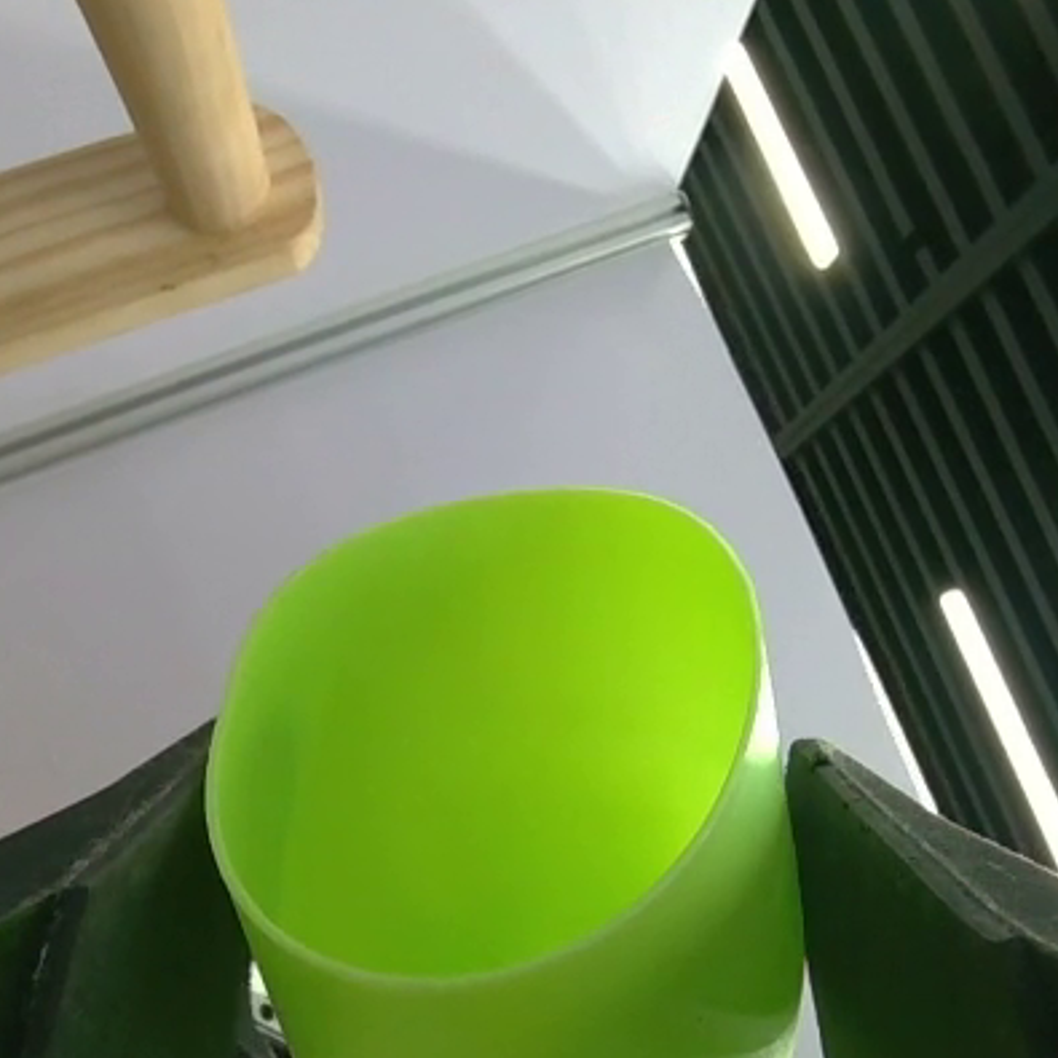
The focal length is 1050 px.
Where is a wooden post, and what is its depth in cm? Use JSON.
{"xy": [159, 17], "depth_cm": 20.0}
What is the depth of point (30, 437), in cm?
82.3
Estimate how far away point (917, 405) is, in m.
2.531
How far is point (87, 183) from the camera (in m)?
0.275
